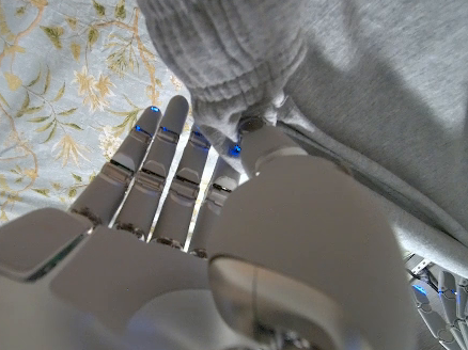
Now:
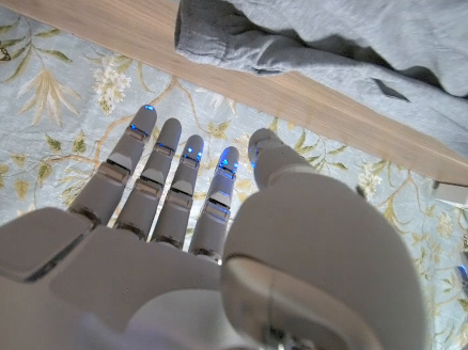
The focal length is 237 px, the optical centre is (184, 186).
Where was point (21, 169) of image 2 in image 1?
[74, 32]
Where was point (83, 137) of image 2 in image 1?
[124, 2]
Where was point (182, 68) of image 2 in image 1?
out of view
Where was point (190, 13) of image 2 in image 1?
out of view
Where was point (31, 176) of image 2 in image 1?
[82, 40]
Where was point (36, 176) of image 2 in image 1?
[86, 40]
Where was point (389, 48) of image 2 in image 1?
out of view
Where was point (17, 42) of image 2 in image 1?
out of view
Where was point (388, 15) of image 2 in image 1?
out of view
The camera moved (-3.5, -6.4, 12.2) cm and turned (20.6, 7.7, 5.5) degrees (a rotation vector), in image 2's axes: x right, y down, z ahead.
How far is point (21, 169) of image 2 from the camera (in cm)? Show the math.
In image 1: (74, 32)
Lens distortion: small, but non-square pixels can throw off triangulation
Estimated depth: about 47.6 cm
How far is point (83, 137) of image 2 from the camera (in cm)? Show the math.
In image 1: (124, 2)
Lens distortion: small, but non-square pixels can throw off triangulation
Estimated depth: about 48.6 cm
